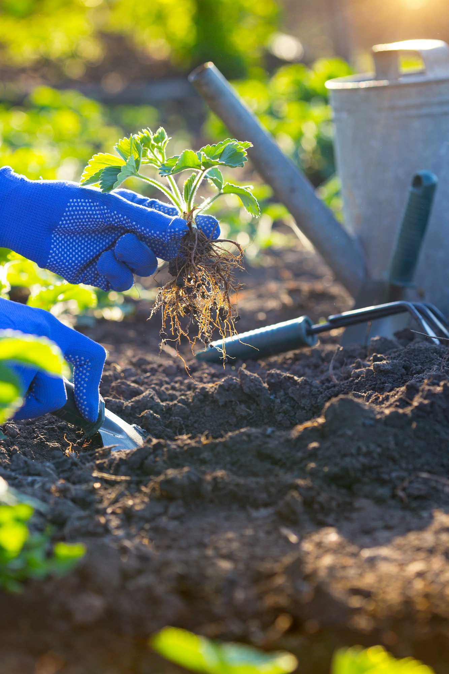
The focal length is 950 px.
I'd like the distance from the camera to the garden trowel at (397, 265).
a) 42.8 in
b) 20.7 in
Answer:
a
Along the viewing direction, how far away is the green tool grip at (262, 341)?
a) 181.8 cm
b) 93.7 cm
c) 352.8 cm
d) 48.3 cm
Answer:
b
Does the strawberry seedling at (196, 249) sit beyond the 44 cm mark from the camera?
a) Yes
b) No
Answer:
a
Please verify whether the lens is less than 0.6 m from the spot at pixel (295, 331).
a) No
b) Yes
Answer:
a
